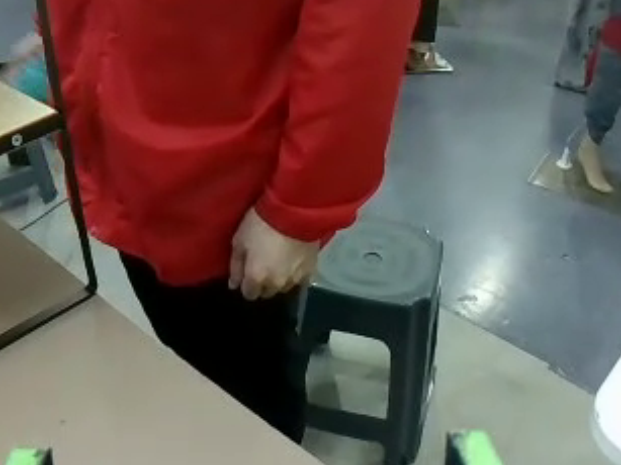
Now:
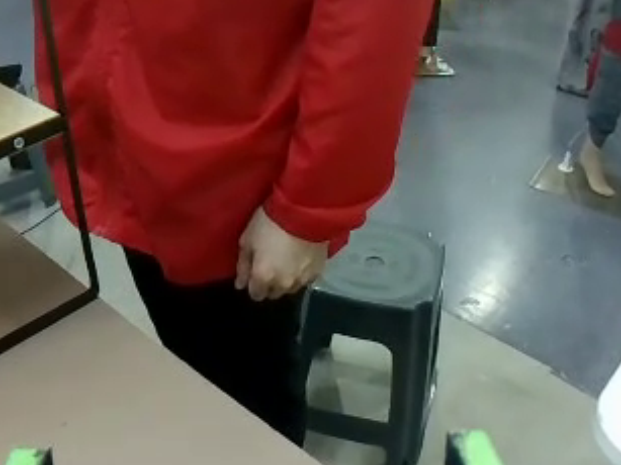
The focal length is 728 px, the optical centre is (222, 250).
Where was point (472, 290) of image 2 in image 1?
[470, 286]
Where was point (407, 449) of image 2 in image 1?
[405, 446]
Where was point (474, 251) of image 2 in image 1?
[472, 248]
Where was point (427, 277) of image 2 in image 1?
[426, 274]
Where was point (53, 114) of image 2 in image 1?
[50, 111]
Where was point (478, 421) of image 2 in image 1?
[477, 419]
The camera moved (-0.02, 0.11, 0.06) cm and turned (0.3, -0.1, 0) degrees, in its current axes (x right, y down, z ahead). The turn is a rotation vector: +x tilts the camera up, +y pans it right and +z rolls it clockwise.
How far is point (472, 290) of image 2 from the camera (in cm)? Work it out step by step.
In image 1: (470, 286)
Lens distortion: too large to triangulate
Estimated depth ≈ 186.2 cm
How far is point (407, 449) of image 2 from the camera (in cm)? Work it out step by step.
In image 1: (405, 446)
Lens distortion: too large to triangulate
Estimated depth ≈ 138.8 cm
